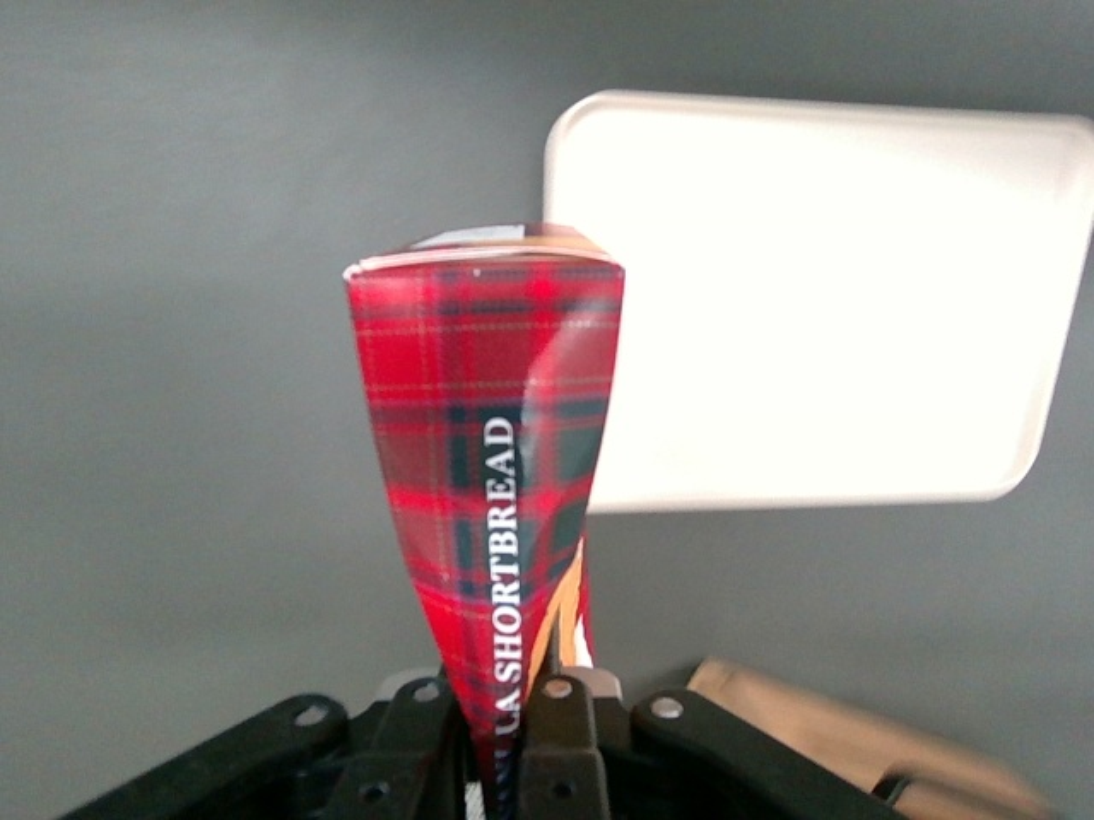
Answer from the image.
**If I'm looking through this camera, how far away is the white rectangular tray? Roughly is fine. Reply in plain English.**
Close to 17 inches.

